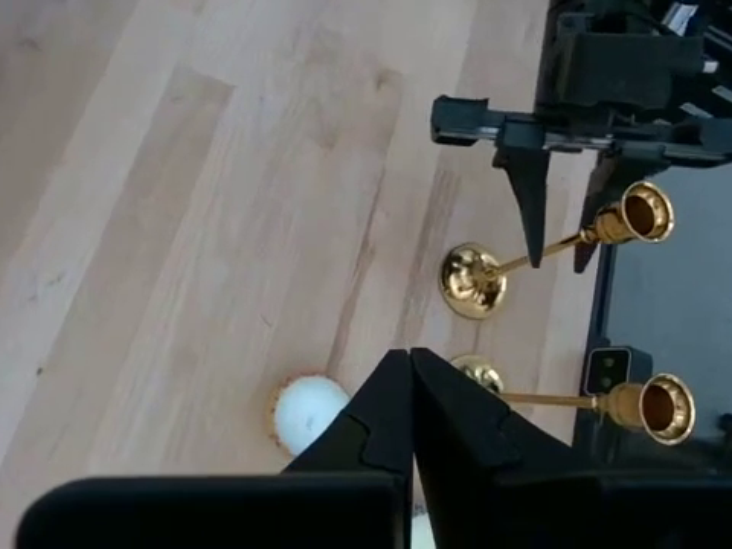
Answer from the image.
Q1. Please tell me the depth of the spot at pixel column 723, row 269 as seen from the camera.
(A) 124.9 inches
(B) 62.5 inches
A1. (B)

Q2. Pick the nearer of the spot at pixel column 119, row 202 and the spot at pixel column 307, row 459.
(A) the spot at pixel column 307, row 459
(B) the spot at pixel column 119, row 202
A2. (A)

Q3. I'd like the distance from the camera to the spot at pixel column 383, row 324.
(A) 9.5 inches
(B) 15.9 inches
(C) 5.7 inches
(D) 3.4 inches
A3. (B)

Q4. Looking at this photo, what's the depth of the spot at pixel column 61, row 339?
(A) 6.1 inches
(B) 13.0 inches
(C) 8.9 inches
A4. (B)

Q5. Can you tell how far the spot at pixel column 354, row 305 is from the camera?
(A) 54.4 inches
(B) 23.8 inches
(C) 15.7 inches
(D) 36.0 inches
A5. (C)

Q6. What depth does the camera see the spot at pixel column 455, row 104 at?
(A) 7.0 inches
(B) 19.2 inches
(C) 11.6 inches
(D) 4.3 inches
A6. (C)

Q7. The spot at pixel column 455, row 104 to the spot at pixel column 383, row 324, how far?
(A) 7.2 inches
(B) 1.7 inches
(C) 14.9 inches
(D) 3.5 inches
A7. (A)

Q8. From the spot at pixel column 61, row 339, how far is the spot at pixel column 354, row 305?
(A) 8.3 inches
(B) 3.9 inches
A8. (A)

